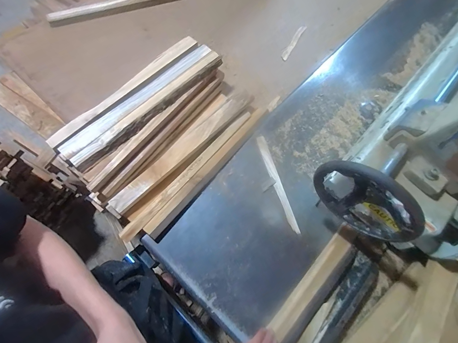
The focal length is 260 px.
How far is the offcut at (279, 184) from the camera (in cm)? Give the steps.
Opposite edges: (259, 136), (297, 234)
Physical size ≈ 28.4 cm
Size in pixels = sqrt((297 - 259)^2 + (234 - 136)^2) = 105 px
Distance = focal length * physical size / size in pixels = 260 * 28.4 / 105 = 70.3 cm
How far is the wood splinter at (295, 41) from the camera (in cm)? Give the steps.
Opposite edges: (303, 25), (282, 59)
Physical size ≈ 14.3 cm
Size in pixels = sqrt((303 - 282)^2 + (59 - 25)^2) = 40 px
Distance = focal length * physical size / size in pixels = 260 * 14.3 / 40 = 93.0 cm
